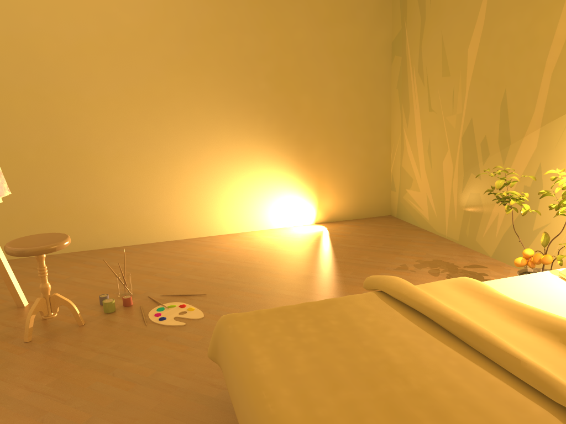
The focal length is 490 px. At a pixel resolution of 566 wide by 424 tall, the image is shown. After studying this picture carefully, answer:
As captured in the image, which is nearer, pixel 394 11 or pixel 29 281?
pixel 29 281

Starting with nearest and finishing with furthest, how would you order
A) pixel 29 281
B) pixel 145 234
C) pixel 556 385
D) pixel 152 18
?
pixel 556 385, pixel 29 281, pixel 152 18, pixel 145 234

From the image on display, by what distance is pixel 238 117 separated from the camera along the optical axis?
4679 millimetres

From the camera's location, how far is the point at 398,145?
505cm

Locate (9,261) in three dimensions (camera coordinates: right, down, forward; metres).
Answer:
(-2.40, 0.43, 4.30)

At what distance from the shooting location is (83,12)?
413 cm

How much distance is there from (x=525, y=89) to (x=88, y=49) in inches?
137

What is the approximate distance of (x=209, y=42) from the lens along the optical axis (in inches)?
176

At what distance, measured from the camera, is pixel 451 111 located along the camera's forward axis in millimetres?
4152

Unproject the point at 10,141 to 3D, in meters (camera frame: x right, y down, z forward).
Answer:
(-2.32, -0.60, 4.17)

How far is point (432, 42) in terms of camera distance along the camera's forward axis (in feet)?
14.1

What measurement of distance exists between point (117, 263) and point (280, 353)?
9.19 feet

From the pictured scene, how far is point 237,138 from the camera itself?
4720 millimetres

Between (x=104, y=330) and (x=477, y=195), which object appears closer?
(x=104, y=330)

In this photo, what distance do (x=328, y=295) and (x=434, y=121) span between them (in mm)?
2079

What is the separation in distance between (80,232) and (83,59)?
5.01 feet

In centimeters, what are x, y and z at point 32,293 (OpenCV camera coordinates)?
(-180, 59, 352)

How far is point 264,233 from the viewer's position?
486cm

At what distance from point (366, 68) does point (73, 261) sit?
10.9ft

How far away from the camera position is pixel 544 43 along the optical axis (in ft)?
10.4

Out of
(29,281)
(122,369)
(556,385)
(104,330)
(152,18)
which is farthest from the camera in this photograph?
(152,18)

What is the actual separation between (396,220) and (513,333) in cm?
342
